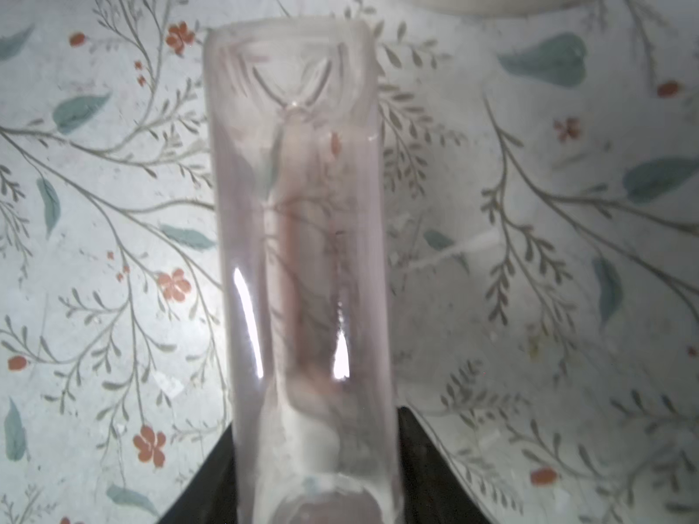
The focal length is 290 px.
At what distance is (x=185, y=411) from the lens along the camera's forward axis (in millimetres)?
134

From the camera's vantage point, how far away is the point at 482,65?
0.122 m

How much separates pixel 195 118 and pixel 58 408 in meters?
0.149

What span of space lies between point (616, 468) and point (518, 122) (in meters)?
0.138

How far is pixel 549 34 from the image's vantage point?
0.398ft

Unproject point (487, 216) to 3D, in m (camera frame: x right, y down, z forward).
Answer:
(0.056, -0.018, 0.126)

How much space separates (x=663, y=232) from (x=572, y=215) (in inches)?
1.33

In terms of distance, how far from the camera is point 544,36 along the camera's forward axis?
4.78 inches

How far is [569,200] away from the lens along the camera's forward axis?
0.125 metres

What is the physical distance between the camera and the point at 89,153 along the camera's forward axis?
0.418 feet

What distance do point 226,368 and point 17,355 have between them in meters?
0.108

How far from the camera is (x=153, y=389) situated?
134mm

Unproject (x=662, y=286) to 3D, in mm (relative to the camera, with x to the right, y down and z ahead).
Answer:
(122, 9, 126)

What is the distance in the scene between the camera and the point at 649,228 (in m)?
0.125

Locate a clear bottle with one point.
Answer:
(295, 204)
